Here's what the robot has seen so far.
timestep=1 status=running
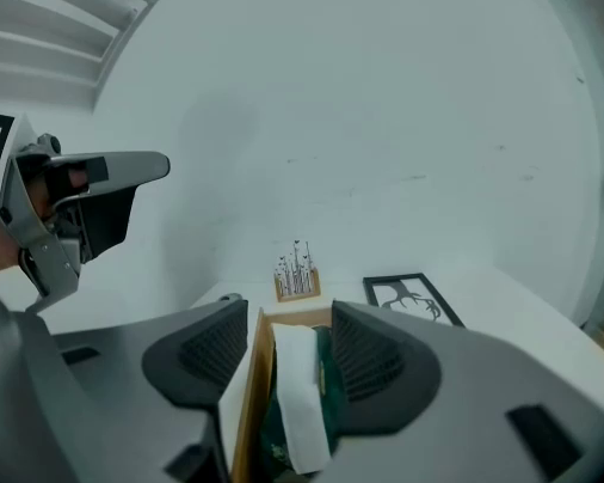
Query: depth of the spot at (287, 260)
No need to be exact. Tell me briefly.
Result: Depth: 41 cm.
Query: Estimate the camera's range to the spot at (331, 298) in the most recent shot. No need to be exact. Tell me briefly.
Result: Looks like 41 cm.
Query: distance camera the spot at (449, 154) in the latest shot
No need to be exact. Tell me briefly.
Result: The depth is 32 cm.
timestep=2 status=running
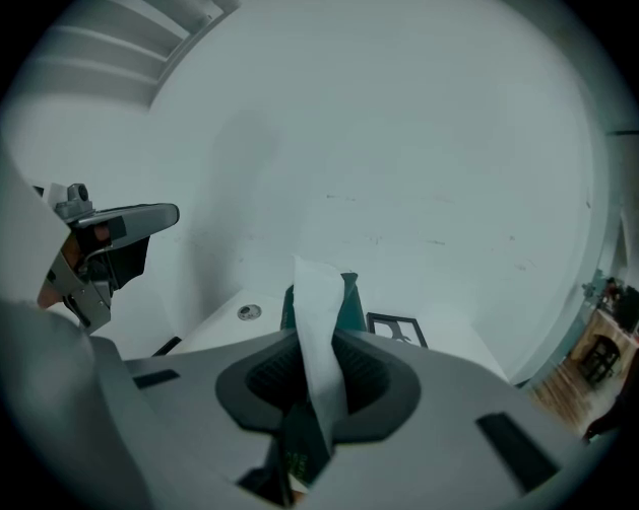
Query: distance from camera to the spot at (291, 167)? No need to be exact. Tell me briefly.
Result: Close to 34 cm.
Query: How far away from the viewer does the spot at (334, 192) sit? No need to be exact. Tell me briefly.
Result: The depth is 34 cm.
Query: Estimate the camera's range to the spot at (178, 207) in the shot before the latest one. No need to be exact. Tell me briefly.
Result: Approximately 46 cm.
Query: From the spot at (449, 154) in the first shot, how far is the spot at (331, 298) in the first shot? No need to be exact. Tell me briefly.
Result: Roughly 42 cm in a straight line.
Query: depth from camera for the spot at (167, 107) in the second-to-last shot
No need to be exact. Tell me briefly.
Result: 37 cm or so.
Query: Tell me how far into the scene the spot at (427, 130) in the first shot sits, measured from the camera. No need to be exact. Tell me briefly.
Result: It's about 31 cm away.
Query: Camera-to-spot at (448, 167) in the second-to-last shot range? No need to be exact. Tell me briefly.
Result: 33 cm, roughly.
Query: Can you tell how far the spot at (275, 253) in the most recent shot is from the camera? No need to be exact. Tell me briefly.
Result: 41 cm, roughly.
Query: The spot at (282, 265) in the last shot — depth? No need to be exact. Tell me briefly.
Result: About 42 cm from the camera.
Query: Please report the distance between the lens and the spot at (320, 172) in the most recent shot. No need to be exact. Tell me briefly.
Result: 33 cm or so.
